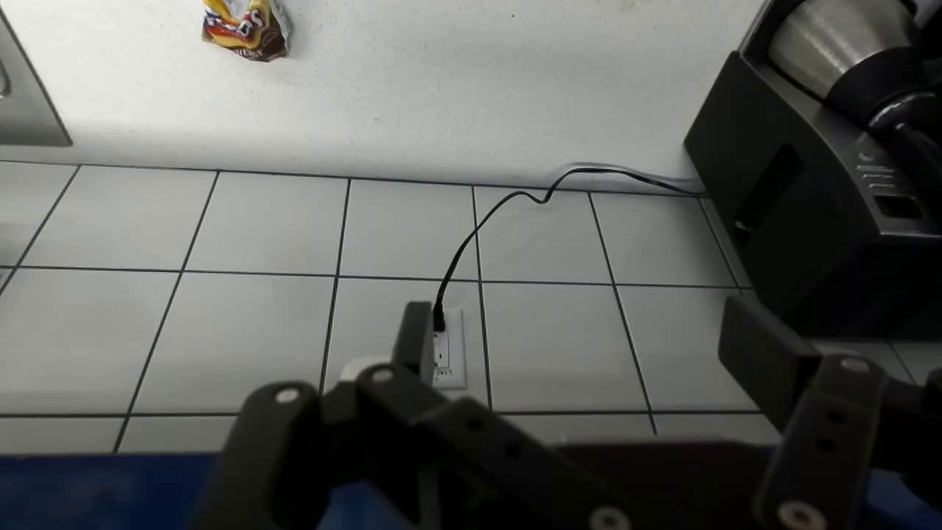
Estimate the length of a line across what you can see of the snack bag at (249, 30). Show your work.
Physical size ≈ 9.7 cm
Edges: (202, 30), (289, 30)
Size in the image = 289 − 202 = 87 px
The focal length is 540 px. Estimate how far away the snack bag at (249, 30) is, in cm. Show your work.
Distance = focal length × physical size ÷ size in the image = 540 × 9.7 ÷ 87 = 60.2 cm
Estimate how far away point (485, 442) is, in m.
0.09
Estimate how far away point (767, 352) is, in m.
0.14
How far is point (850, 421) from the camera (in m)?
0.09
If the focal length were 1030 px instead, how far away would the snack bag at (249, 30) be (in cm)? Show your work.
Distance = focal length × physical size ÷ size in the image = 1030 × 9.7 ÷ 87 = 114.8 cm
